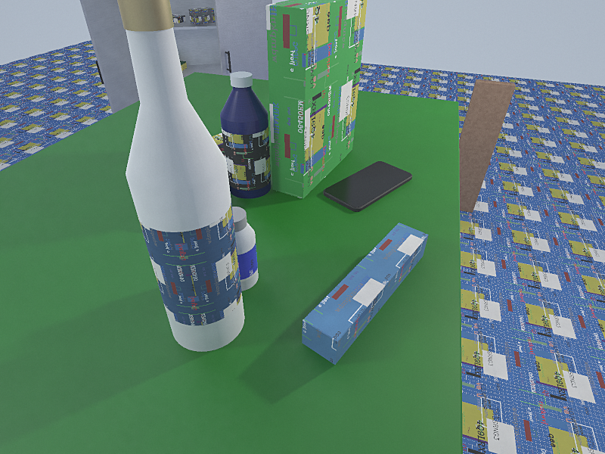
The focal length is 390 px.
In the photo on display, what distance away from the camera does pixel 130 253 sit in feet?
1.641

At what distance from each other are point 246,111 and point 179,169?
0.287 m

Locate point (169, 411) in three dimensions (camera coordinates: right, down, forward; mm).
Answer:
(-116, 160, 335)

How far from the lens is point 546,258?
1856mm

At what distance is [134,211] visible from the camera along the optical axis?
575 millimetres

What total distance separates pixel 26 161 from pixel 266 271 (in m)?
0.530

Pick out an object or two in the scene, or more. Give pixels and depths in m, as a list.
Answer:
- phone (367, 185): 0.628 m
- box (312, 88): 0.523 m
- bottle (246, 139): 0.547 m

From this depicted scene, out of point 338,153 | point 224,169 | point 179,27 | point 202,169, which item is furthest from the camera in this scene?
point 179,27

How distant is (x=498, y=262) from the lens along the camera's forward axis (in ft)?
5.989

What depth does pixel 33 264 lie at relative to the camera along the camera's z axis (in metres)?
0.481

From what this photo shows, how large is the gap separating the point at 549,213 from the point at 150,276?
2.317m

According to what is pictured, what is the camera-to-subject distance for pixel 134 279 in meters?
0.462

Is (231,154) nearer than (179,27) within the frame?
Yes

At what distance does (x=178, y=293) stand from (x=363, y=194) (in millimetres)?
355

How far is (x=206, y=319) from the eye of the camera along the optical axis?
357mm

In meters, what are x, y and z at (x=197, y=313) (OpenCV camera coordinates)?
(-0.096, 0.078, 0.350)

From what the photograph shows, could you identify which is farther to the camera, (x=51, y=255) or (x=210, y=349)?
(x=51, y=255)

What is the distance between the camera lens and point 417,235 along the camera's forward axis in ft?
1.567
